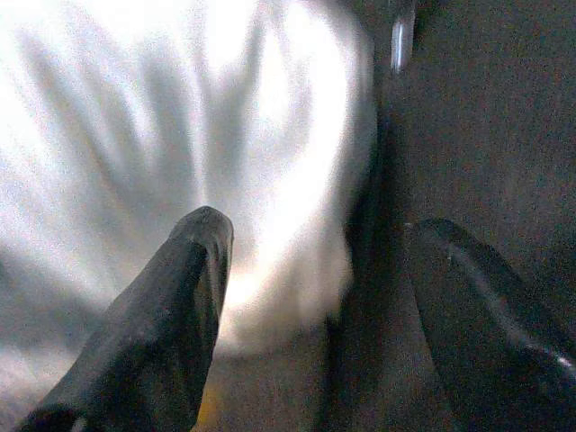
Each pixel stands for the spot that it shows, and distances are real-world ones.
direct distance the spot at pixel (468, 388)–the spot at pixel (452, 334): 1 centimetre.
direct distance the spot at pixel (543, 374)–the spot at pixel (450, 356): 2 centimetres.
direct distance the spot at pixel (224, 230)–the spot at pixel (461, 326): 6 centimetres.
excess range of the spot at pixel (434, 235) relative to the spot at pixel (543, 374): 3 centimetres.
nearer of the spot at pixel (468, 388) and the spot at pixel (224, 230): The spot at pixel (468, 388).
the spot at pixel (450, 356) camera range: 8 centimetres.
the spot at pixel (452, 334) z-depth: 8 centimetres.
camera-to-spot at pixel (461, 326) distance: 7 centimetres.
